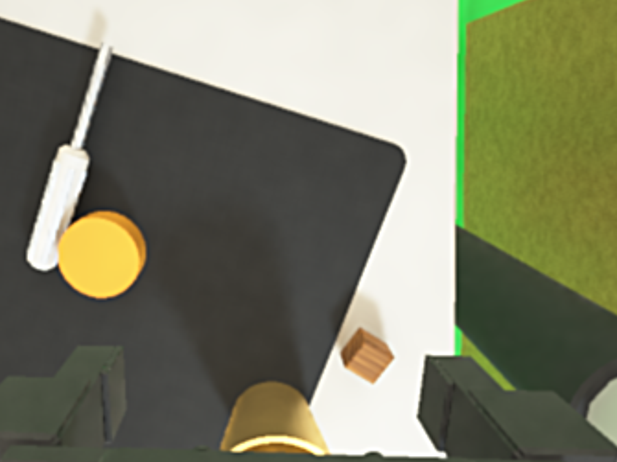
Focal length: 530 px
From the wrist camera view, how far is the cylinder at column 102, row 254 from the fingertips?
~177 millimeters.
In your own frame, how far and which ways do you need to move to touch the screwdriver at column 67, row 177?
108 millimeters left, 48 millimeters up and 153 millimeters forward.
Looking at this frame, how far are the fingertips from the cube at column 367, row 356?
~174 millimeters.
